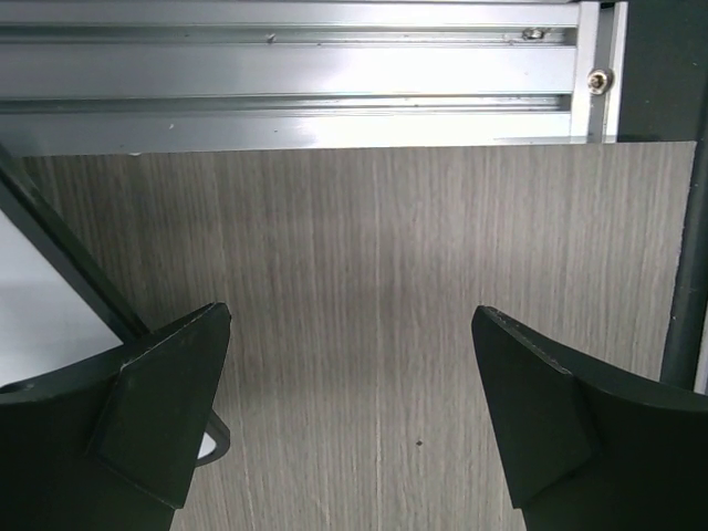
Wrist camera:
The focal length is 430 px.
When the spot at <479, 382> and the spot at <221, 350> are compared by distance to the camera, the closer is the spot at <221, 350>.
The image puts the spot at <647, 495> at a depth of six centimetres.
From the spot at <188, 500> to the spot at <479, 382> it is sixteen centimetres.
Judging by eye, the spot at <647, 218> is twenty-one centimetres from the camera.
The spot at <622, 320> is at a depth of twenty-two centimetres.
